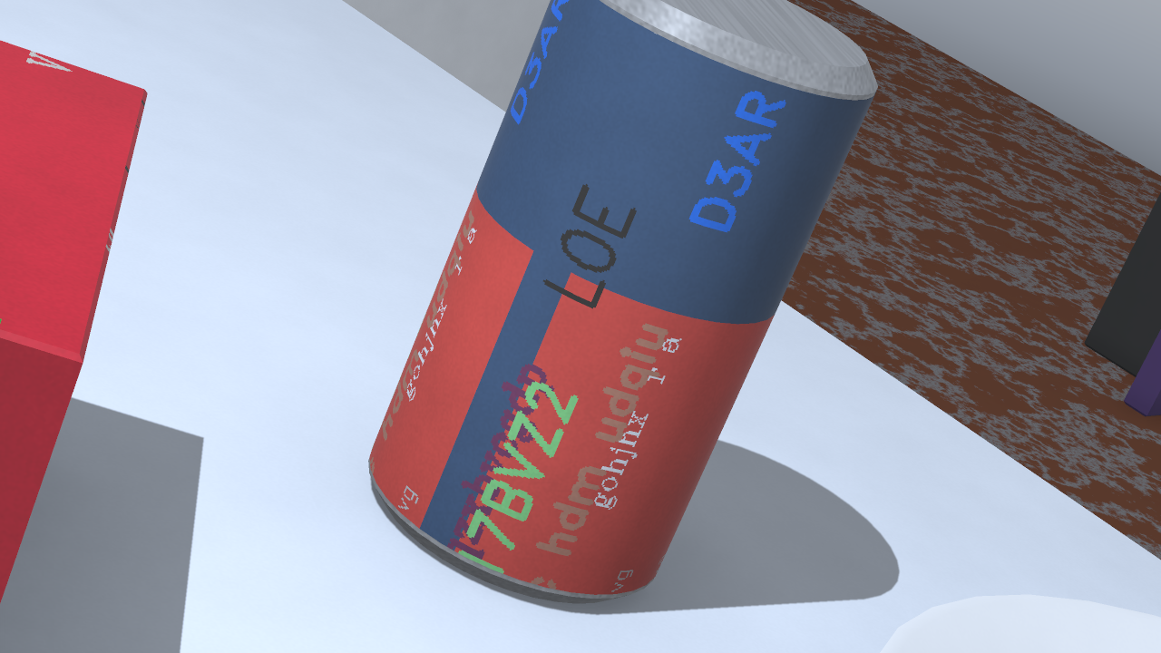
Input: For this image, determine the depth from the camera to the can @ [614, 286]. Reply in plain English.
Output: Roughly 43.5 cm.
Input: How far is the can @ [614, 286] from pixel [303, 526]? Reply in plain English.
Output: My estimate is 7.9 cm.
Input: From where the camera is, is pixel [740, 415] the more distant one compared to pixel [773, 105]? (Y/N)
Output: Y
